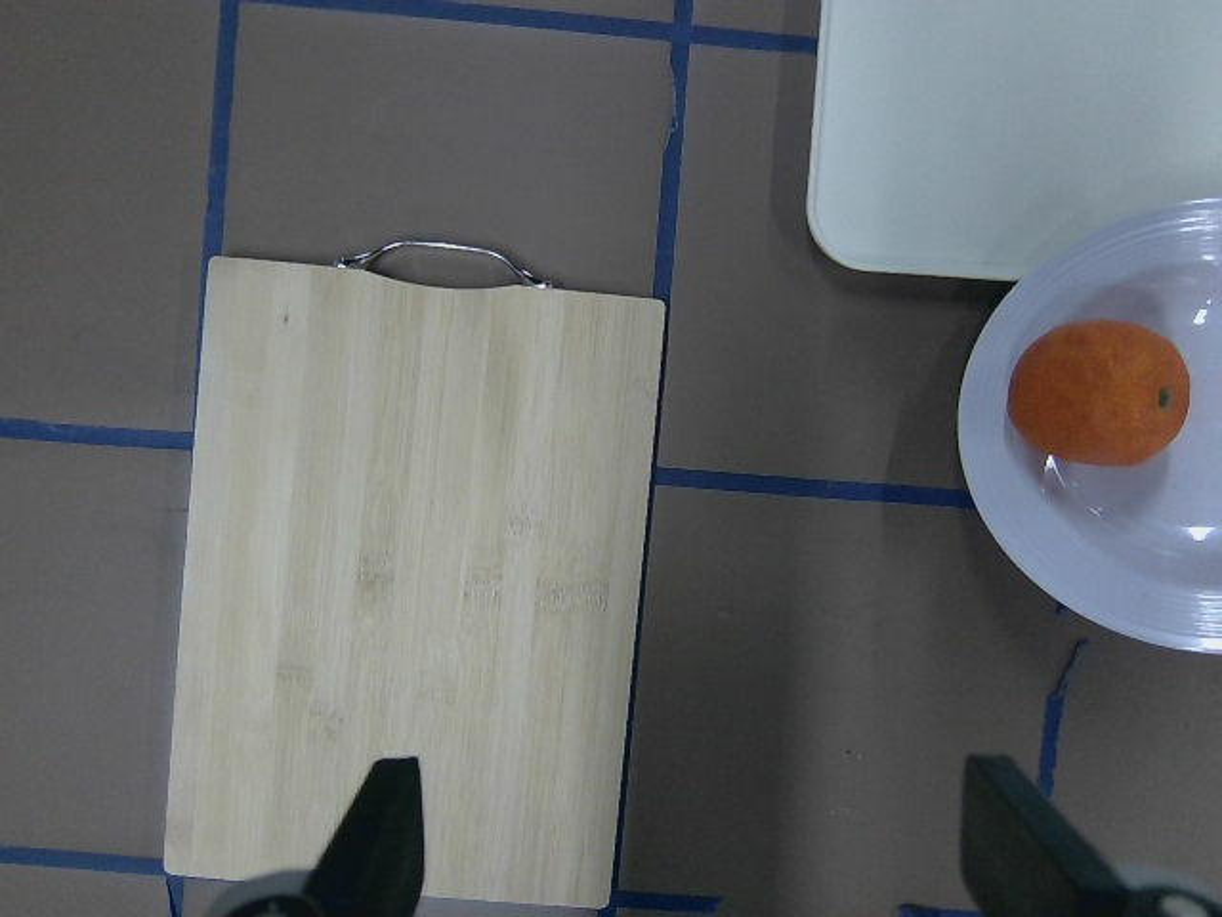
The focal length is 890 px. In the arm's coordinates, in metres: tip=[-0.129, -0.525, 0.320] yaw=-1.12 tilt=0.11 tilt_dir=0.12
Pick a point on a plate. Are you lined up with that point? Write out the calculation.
Plate: at (1121, 543)
Where the gripper would land: (623, 565)
Error right in the picture ≈ 0.274 m
Error up in the picture ≈ 0.005 m
Picture right, in the arm's axes = (cos(yaw), sin(yaw)) = (cos(-1.12), sin(-1.12)) = (0.436, -0.900)
Picture up, in the arm's axes = (-sin(yaw), cos(yaw)) = (0.900, 0.436)
Move = error right × picture right + error up × picture up = 0.274 × (0.436, -0.900) + 0.005 × (0.900, 0.436) = (0.124, -0.244) m
Target = tip + move = (-0.129, -0.525) + (0.124, -0.244) = (-0.005, -0.769) m
Length of the move = √(0.124² + (-0.244)²) = 0.274 m
Lined up (within 0.02 m)? 0.274 ≥ 0.02, so no
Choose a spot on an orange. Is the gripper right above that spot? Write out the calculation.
Orange: at (1096, 386)
Where the gripper would land: (623, 565)
Error right in the picture ≈ 0.221 m
Error up in the picture ≈ 0.086 m
Picture right, in the arm's axes = (cos(yaw), sin(yaw)) = (cos(-1.12), sin(-1.12)) = (0.436, -0.900)
Picture up, in the arm's axes = (-sin(yaw), cos(yaw)) = (0.900, 0.436)
Move = error right × picture right + error up × picture up = 0.221 × (0.436, -0.900) + 0.086 × (0.900, 0.436) = (0.174, -0.161) m
Target = tip + move = (-0.129, -0.525) + (0.174, -0.161) = (0.045, -0.686) m
Length of the move = √(0.174² + (-0.161)²) = 0.237 m
Lined up (within 0.02 m)? 0.237 ≥ 0.02, so no
